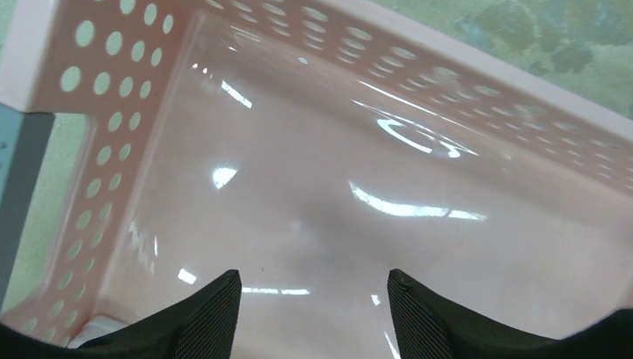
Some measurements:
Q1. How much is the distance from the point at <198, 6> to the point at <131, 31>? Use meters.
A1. Approximately 0.044 m.

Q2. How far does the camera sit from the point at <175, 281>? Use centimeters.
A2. Approximately 20.3 cm.

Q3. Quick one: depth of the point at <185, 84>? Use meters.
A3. Approximately 0.184 m.

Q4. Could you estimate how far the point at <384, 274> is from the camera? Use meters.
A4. Approximately 0.204 m.

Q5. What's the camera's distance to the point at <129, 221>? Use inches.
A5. Approximately 7.7 in.

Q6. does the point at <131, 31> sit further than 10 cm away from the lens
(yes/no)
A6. Yes.

